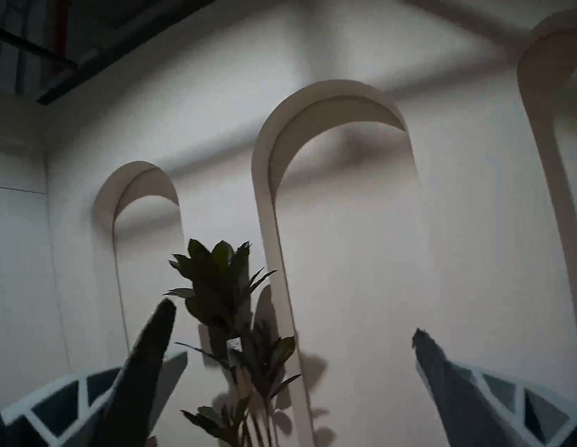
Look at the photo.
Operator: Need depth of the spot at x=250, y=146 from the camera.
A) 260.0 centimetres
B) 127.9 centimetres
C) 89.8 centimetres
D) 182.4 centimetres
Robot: D) 182.4 centimetres
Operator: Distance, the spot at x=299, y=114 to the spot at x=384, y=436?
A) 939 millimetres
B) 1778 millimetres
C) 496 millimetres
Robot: B) 1778 millimetres
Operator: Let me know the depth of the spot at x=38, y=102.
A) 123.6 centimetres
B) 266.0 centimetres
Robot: B) 266.0 centimetres
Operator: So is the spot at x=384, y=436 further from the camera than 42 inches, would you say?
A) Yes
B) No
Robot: A) Yes
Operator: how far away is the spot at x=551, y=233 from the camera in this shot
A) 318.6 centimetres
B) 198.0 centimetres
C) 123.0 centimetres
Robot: C) 123.0 centimetres
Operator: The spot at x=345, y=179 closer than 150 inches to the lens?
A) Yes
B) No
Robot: A) Yes
